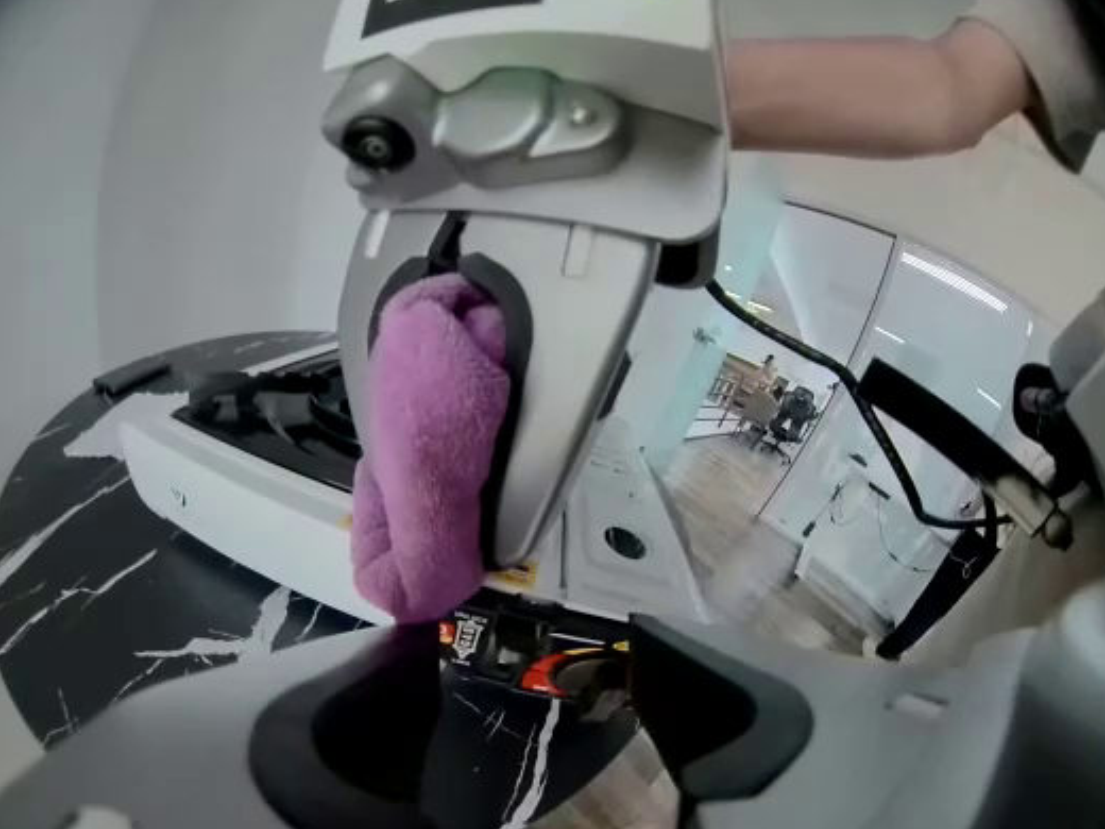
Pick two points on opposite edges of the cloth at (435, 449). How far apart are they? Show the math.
True span ~ 3.4 cm
Edge pixels: (365, 442), (494, 456)
Apparent span = sqrt((494 - 365)**2 + (456 - 442)**2) = 130 px
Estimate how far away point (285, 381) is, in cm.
14.9
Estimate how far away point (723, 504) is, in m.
2.078
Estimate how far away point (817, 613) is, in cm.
132.7
